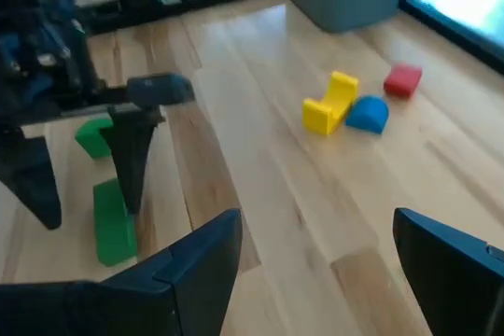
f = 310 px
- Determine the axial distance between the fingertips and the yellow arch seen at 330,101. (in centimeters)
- About 22.1 cm, forward only.
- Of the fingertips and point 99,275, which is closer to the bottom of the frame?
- Point 99,275 is closer to the bottom edge than the fingertips.
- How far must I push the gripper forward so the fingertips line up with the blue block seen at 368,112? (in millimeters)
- The blue block seen at 368,112 is 193 mm ahead.
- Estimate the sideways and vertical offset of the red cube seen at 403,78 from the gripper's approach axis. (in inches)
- It's 4.1 in right and 1.3 in up in the gripper's frame.
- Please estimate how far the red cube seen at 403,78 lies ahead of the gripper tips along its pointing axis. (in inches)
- Approximately 9.2 in.
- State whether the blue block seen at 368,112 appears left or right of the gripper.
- Right!
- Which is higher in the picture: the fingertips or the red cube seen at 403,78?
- The red cube seen at 403,78 is higher in the picture.
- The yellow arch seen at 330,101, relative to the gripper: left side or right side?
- Right for the yellow arch seen at 330,101.
